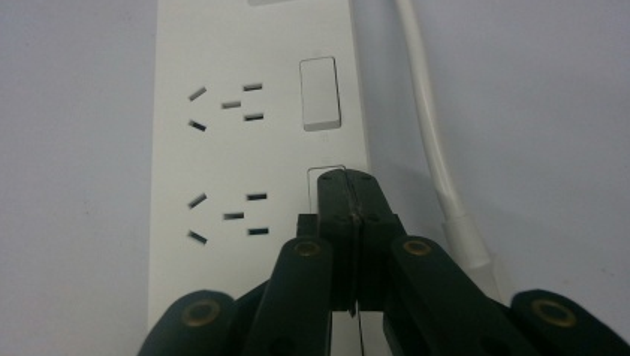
1. Check: the power strip at (223, 148) nearer than 0.08m to camera?
No
2. what depth is pixel (289, 222) at
Answer in m. Digits only.
0.117
3. what depth is pixel (277, 69) at
Answer in m. Digits only.
0.130
